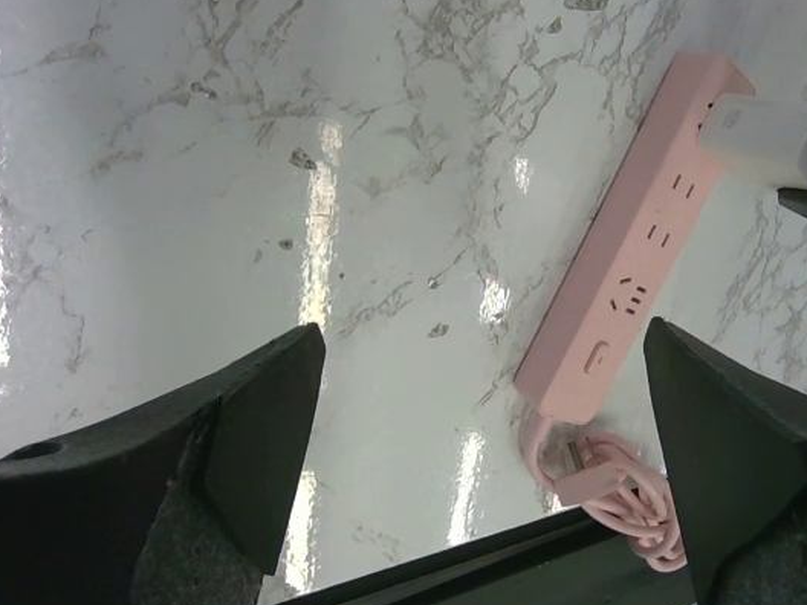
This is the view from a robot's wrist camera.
[request] Nudging the white plug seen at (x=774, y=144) sideways with fingers on its left side in the camera's view: toward the gripper or away from the gripper?
[reply] away from the gripper
[request] Sweeping left in the camera image, does the gripper travel toward or away from the pink power strip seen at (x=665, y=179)?
[reply] away from
[request] If the white plug were slid sideways to the farther side edge of the photo, which edge would it reach, right or left?
[reply] left
[request] From the camera's view, which way should the gripper move to get away from the pink power strip: left or right?
[reply] left
